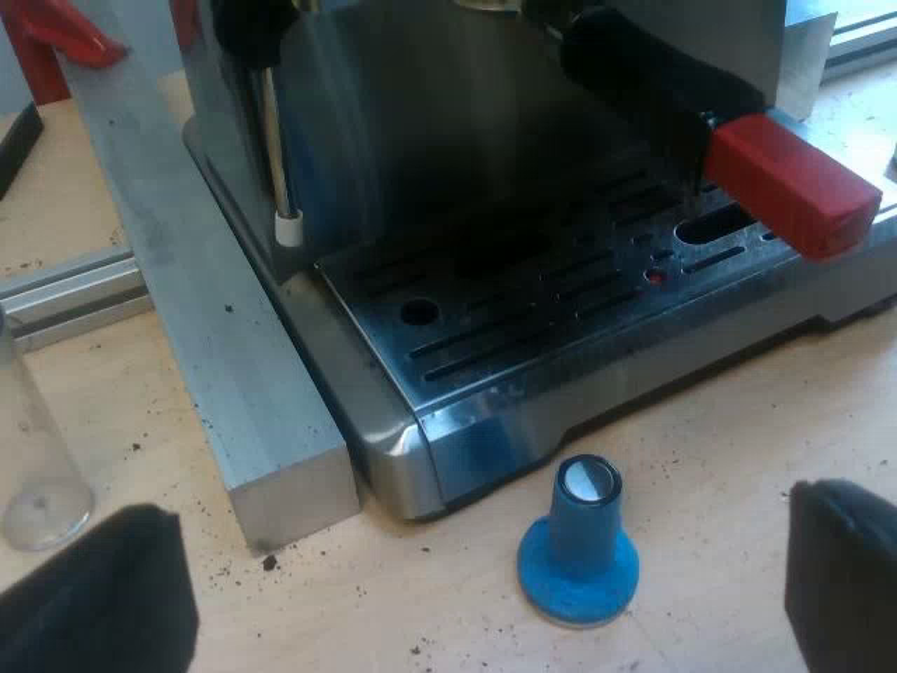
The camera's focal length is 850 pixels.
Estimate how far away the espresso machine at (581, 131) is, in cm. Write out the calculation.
Actual size ≈ 32.3 cm
Edge pixels: (264, 285), (782, 34)
Apparent size = sqrt((782 - 264)^2 + (285 - 34)^2) = 576 px
Distance = focal length * actual size / apparent size = 850 * 32.3 / 576 = 47.7 cm
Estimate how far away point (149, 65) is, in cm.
59.2
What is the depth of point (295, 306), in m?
0.413
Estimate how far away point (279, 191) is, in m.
0.387
